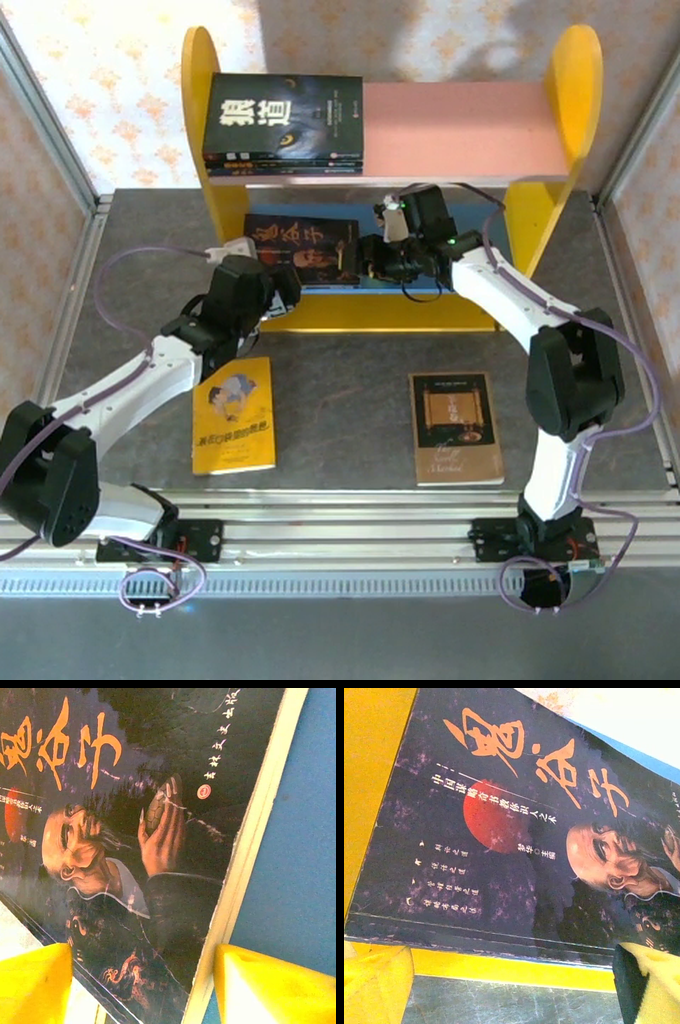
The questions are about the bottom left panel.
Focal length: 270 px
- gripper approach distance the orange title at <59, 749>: 0.095 m.
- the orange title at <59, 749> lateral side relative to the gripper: Left.
